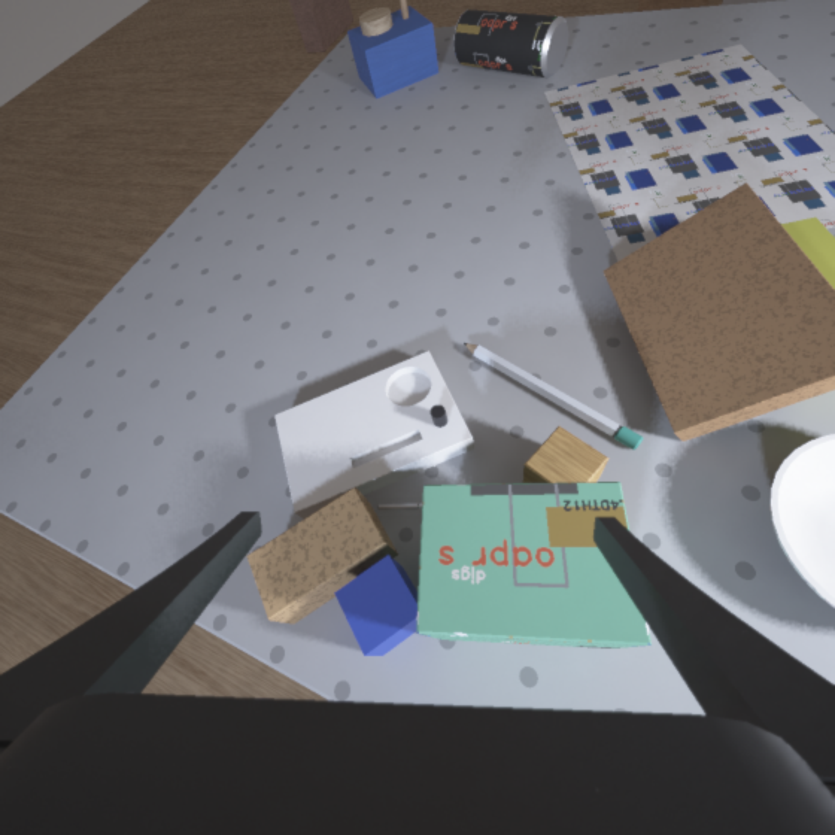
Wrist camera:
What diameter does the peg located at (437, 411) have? About 1.0cm
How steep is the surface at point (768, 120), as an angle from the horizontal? About 0°
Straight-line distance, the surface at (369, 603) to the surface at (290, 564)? About 5.3cm
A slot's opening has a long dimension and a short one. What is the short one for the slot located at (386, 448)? About 0.9cm
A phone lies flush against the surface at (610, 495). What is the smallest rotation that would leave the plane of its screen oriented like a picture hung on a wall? About 90°
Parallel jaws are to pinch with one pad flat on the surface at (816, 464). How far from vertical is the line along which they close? About 52°
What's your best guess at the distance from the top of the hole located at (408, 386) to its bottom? About 0.7cm
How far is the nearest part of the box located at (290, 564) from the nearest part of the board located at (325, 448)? About 0.7cm
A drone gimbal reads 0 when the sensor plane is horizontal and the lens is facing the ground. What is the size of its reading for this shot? About 32°
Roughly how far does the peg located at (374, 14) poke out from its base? About 1.4cm
